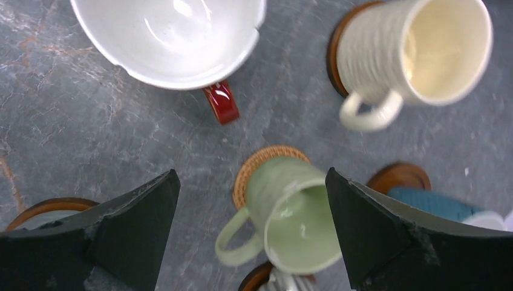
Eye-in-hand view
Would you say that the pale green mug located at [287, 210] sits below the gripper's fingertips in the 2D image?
Yep
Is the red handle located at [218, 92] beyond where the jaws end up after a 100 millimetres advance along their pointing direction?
Nope
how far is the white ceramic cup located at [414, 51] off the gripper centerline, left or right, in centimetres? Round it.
Right 16 centimetres
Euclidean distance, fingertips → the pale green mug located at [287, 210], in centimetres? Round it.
14 centimetres
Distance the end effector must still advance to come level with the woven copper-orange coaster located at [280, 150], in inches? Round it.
4 inches
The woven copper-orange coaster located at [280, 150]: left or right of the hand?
Right
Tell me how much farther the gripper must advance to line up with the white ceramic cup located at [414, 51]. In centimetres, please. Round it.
15 centimetres
